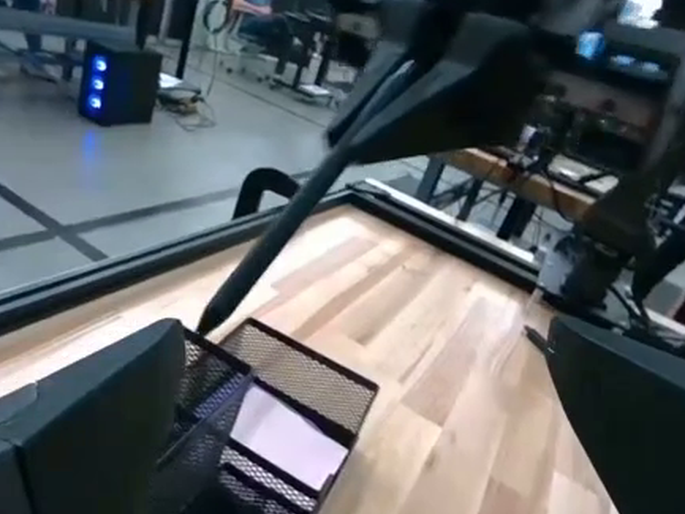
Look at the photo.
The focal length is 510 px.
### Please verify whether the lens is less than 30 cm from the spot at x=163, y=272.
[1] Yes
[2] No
2

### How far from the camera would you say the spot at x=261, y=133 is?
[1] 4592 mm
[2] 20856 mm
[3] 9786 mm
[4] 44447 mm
1

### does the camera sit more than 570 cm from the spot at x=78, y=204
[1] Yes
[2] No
2

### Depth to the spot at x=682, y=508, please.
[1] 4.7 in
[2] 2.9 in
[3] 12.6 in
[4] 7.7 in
2

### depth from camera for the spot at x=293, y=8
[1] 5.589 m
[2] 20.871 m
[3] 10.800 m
1

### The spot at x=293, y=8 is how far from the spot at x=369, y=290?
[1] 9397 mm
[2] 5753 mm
2

